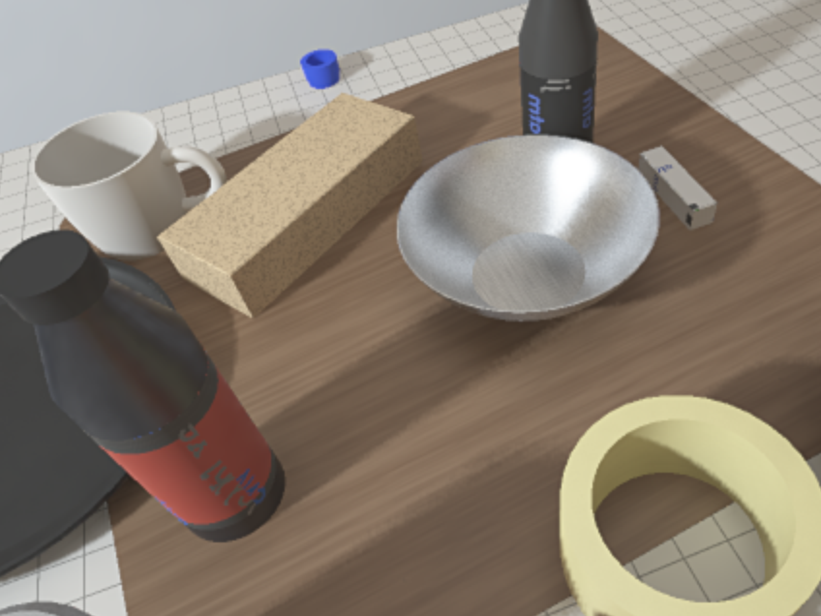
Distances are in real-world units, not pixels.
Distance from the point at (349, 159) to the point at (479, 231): 9.7 centimeters
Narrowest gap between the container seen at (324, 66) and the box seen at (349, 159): 7.9 centimeters
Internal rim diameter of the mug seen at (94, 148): 7.4 centimeters
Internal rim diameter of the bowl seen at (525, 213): 14.0 centimeters
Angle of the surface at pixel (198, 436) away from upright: 0 degrees
